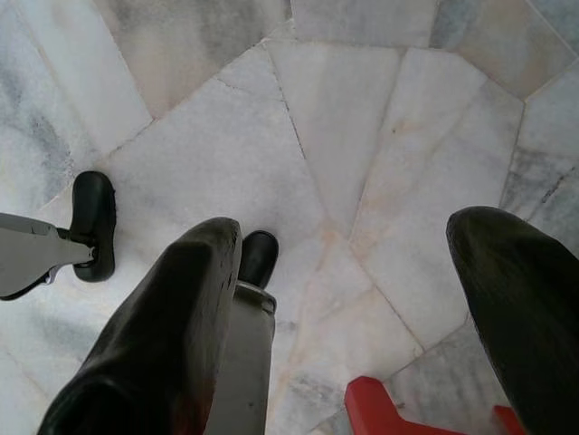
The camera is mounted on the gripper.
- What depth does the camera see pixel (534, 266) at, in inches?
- 2.7 in.
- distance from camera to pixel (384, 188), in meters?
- 0.651 m.
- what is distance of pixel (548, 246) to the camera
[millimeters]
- 73 mm.
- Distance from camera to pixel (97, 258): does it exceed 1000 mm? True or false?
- False.
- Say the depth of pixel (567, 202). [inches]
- 26.2 in.
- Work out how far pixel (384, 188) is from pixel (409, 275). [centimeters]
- 16.8 cm.
